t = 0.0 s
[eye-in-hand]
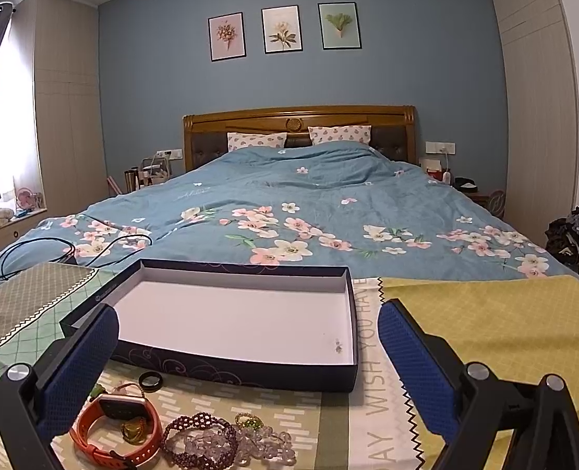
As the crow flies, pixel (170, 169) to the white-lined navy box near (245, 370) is 2.66 m.
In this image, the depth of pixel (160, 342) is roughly 0.30 m.
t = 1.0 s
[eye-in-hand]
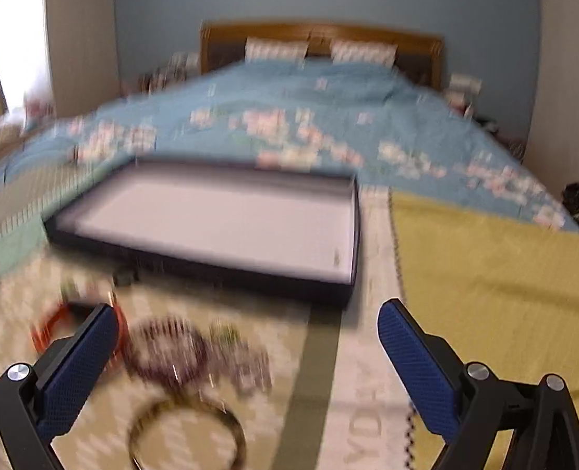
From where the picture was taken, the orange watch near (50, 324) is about 0.18 m away.
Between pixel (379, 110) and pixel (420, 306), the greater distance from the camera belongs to pixel (379, 110).
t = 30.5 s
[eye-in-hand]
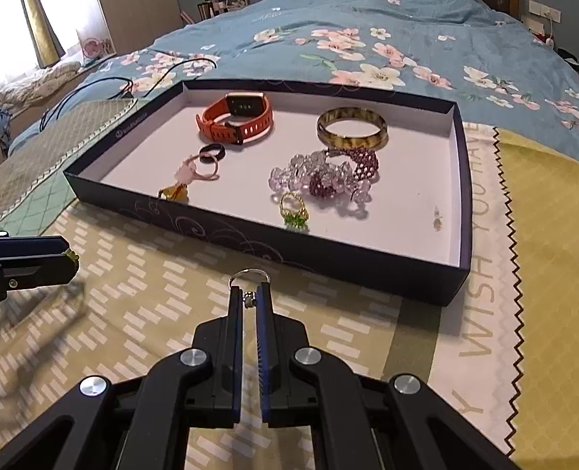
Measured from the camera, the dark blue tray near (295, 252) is 0.17 m away.
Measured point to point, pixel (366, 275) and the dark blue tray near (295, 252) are 0.04 m apart.
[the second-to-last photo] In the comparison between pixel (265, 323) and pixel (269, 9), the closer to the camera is pixel (265, 323).
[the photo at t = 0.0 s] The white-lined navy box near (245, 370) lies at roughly 0.25 m from the camera.
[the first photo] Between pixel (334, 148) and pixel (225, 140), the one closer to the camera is pixel (334, 148).
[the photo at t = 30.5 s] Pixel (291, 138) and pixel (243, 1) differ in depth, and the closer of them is pixel (291, 138).
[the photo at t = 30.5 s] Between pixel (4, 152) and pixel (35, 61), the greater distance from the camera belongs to pixel (35, 61).
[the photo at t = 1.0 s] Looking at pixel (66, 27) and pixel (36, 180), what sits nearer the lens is pixel (36, 180).
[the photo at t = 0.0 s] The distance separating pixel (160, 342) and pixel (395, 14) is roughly 2.64 m.
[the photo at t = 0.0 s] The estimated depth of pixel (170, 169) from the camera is 2.61 m.
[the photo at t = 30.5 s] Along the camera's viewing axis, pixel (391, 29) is 0.77 m out.
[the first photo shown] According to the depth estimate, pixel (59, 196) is 2.14 m from the camera.
